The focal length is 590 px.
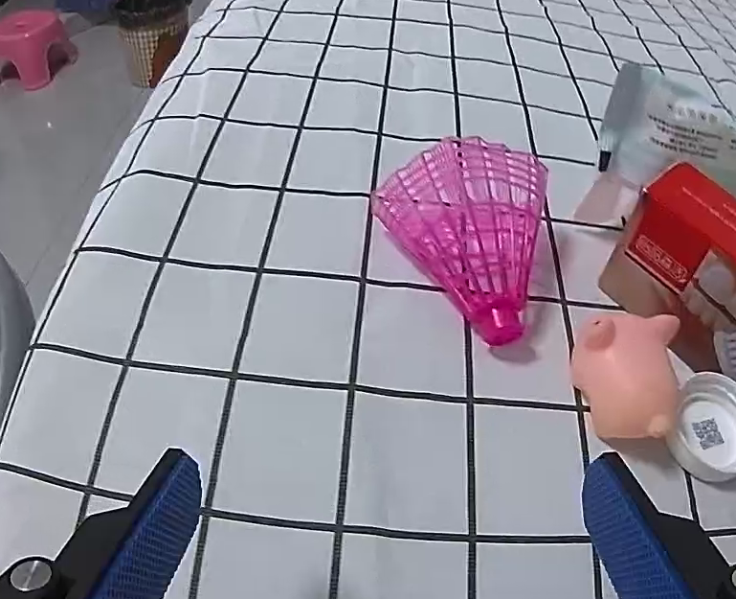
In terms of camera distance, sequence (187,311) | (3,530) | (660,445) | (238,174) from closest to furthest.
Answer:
(3,530), (660,445), (187,311), (238,174)

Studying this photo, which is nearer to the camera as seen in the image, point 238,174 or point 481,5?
point 238,174

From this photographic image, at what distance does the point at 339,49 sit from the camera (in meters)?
0.333

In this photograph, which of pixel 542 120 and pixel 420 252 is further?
pixel 542 120

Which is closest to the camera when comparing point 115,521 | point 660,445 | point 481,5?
point 115,521

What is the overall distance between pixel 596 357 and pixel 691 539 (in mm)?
101

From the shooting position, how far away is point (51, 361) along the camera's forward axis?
0.606ft

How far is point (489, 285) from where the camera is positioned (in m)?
0.200

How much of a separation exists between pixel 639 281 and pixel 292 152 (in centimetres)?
16.1

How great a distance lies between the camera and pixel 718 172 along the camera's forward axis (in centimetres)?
20.5

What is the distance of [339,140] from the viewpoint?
272 millimetres

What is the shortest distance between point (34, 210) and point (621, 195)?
1432 mm

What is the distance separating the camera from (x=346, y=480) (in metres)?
0.169

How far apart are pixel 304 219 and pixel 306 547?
0.131 metres

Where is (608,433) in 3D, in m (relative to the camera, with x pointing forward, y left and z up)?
(0.173, -0.076, -0.043)

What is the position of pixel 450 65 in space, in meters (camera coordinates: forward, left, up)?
(0.329, -0.048, 0.139)

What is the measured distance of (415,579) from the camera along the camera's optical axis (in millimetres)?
151

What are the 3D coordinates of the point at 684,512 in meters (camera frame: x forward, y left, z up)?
(0.164, -0.104, -0.070)

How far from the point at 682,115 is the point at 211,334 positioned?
19.4 centimetres

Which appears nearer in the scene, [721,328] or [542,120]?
[721,328]

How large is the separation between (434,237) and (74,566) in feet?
0.518

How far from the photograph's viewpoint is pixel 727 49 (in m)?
0.418

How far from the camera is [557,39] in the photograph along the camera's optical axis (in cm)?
37.1
